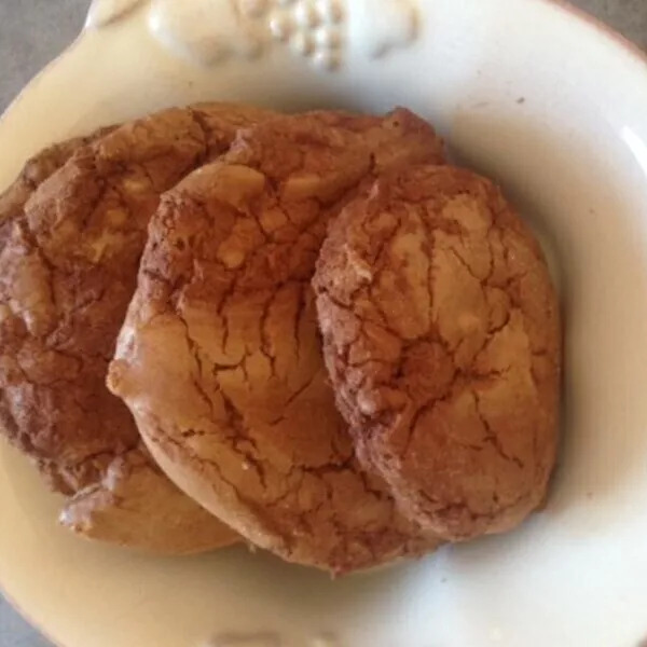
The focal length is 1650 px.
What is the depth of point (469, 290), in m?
0.321
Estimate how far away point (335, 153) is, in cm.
33.5
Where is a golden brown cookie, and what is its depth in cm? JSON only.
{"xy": [261, 343], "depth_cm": 32.4}
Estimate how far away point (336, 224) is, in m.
0.323
